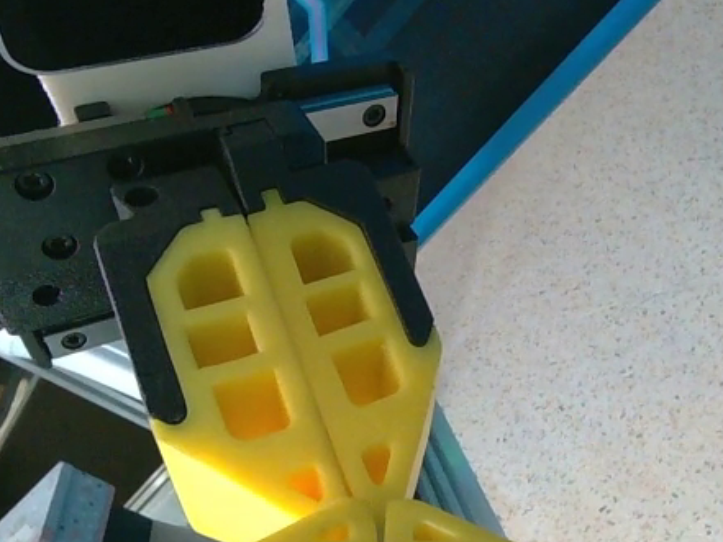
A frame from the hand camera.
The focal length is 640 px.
Input: Distance of the spot at pixel (689, 280) from camera < 26 cm? Answer yes or no.
Output: No
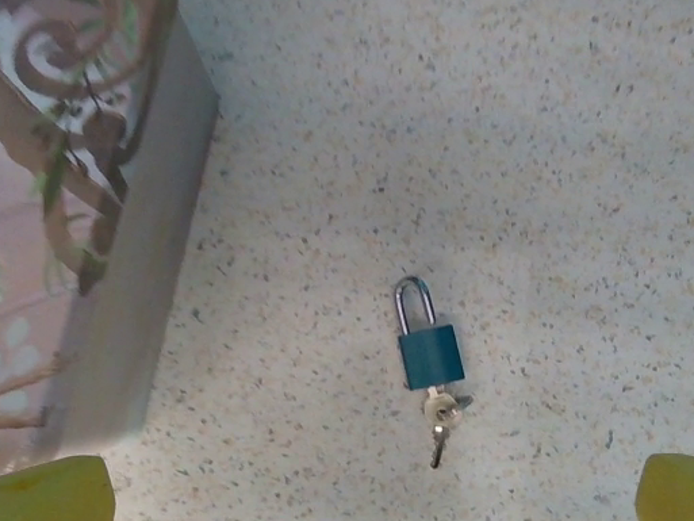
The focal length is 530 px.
Input: Distance of the spot at pixel (666, 509) from camera < 5 cm? Answer yes or no.
Output: No
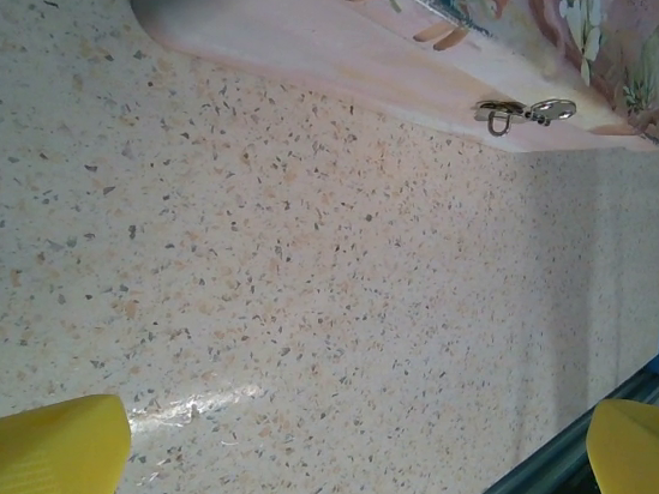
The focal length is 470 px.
Input: Distance of the spot at pixel (449, 267) from camera < 19 cm? Answer yes or no.
Output: No
